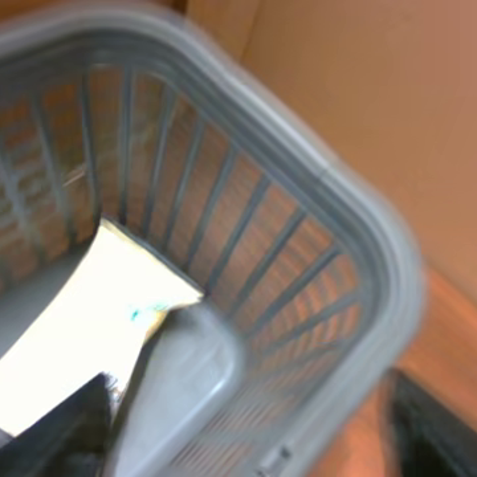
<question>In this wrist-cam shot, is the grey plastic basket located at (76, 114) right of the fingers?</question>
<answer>no</answer>
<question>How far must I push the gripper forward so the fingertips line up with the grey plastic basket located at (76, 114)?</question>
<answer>It's 28.5 centimetres.</answer>
